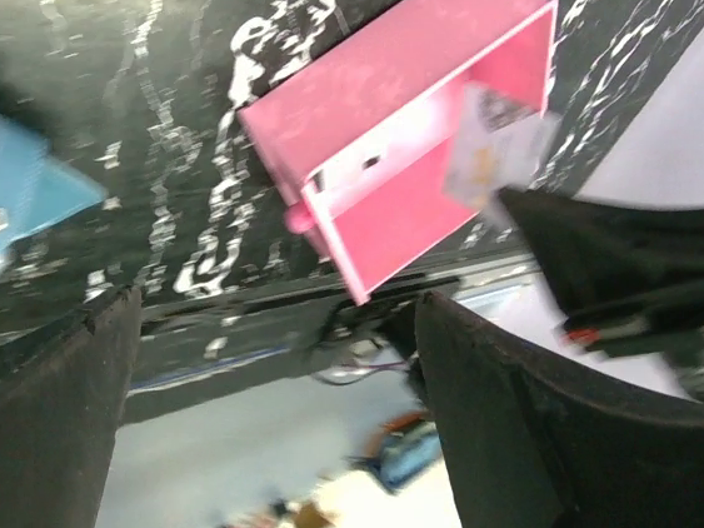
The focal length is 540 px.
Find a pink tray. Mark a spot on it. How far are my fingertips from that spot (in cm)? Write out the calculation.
Where the fingertips would meet: at (275, 298), depth: about 14.9 cm
Pink tray: at (350, 128), depth: about 28.0 cm
Ahead = object depth - fingertip depth = 28.0 - 14.9 = 13.1 cm
Right of the fingertips: about 3.7 cm
Down from the fingertips: about -7.2 cm
Total distance = sqrt(ahead^2 + right^2 + down^2) = sqrt(13.1^2 + 3.7^2 + (-7.2)^2) = 15.4 cm
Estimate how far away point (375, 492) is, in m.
1.076
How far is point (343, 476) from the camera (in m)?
0.999
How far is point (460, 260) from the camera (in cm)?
63.1
